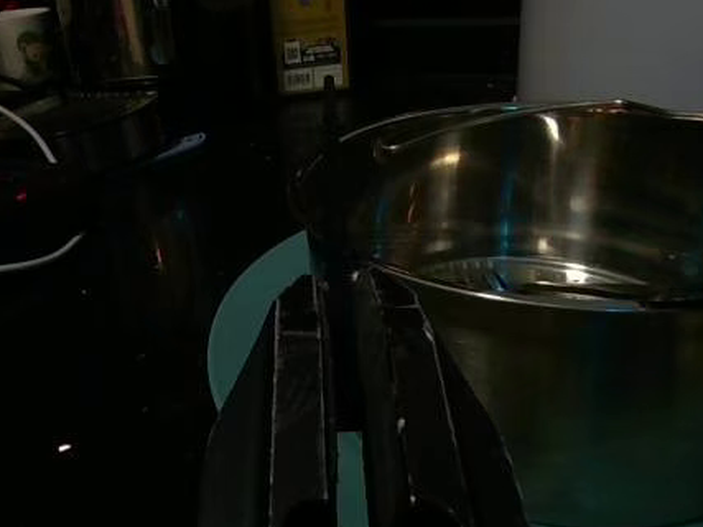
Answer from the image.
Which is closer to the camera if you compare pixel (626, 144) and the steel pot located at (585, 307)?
The steel pot located at (585, 307)
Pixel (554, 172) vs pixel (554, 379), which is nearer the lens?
Pixel (554, 379)
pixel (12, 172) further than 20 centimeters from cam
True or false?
True
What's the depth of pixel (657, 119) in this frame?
22.4 centimeters
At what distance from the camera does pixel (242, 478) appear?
6.8 centimeters
